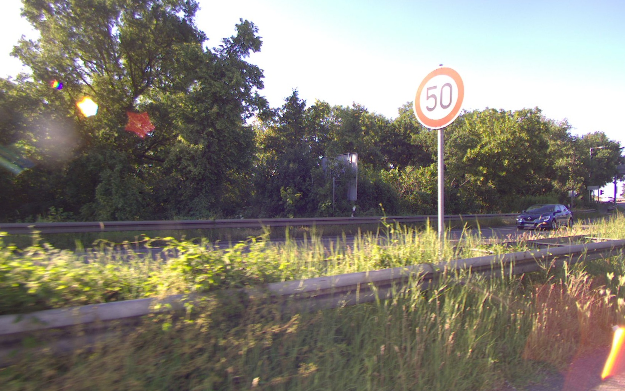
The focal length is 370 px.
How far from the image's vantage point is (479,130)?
107ft

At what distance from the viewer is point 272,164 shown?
19.2 meters

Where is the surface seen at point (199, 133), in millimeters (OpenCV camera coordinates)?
(-6191, -3260, 19940)

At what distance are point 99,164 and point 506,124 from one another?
96.6 ft

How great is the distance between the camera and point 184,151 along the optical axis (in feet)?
64.5

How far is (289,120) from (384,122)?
2289 centimetres

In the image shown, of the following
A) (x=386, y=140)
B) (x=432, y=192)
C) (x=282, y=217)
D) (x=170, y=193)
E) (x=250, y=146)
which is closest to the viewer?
(x=282, y=217)

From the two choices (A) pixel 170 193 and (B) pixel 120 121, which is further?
(B) pixel 120 121

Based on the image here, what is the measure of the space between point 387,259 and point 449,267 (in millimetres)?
661

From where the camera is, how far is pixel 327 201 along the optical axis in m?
17.4

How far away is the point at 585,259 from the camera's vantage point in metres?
6.27

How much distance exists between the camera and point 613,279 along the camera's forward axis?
5334 mm

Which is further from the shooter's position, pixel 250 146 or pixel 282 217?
pixel 250 146

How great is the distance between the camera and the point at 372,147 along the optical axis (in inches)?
1834

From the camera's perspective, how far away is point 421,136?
2173 inches

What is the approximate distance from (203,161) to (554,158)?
3951 centimetres

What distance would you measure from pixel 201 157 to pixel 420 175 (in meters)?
15.9

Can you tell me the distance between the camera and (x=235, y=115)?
73.0 ft

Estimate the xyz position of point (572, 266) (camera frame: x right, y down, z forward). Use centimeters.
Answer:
(358, 94, 529)

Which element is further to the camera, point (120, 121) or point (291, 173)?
point (120, 121)

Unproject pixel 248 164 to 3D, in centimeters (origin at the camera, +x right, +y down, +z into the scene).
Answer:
(-375, -173, 2131)

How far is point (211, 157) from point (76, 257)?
39.0ft

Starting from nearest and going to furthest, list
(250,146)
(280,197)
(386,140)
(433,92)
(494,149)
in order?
1. (433,92)
2. (280,197)
3. (250,146)
4. (494,149)
5. (386,140)
